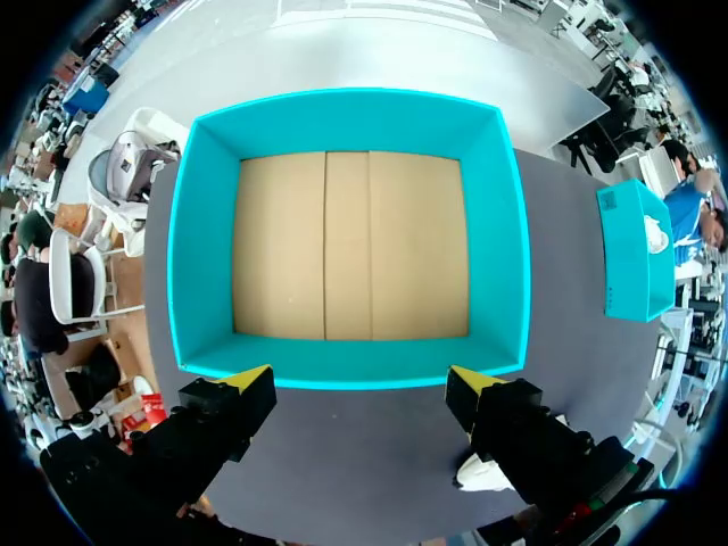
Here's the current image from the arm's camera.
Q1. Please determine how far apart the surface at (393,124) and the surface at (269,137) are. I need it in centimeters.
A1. 16.8 cm

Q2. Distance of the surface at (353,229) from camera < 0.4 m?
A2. yep

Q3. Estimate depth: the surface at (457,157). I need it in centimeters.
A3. 32.5 cm

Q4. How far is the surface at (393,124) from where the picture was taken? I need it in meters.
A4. 0.259 m

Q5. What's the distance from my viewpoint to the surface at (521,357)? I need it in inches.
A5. 7.8 in

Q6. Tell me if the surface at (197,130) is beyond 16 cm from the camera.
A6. yep

